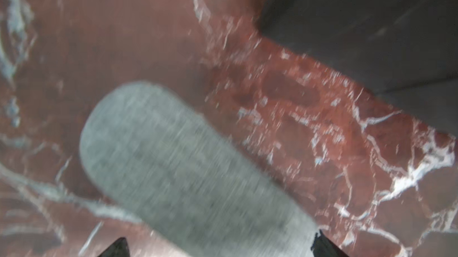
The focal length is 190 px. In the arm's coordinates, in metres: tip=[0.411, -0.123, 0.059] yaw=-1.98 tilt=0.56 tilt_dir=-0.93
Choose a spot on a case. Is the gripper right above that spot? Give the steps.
Case: pixel (191, 185)
Spot straight below the gripper: (204, 214)
Gap right in the picture ≈ -0.009 m
Gap up in the picture ≈ 0.019 m
Picture right, in the arm's axes = (cos(yaw), sin(yaw)) = (cos(-1.98), sin(-1.98)) = (-0.398, -0.917)
Picture up, in the arm's axes = (-sin(yaw), cos(yaw)) = (0.917, -0.398)
Move = gap right × picture right + gap up × picture up = -0.009 × (-0.398, -0.917) + 0.019 × (0.917, -0.398) = (0.021, 0.001) m
Target = tip + move = (0.411, -0.123) + (0.021, 0.001) = (0.432, -0.122) m
Length of the move = √(0.021² + 0.001²) = 0.021 m
Lined up (within 0.02 m)? 0.021 ≥ 0.02, so no
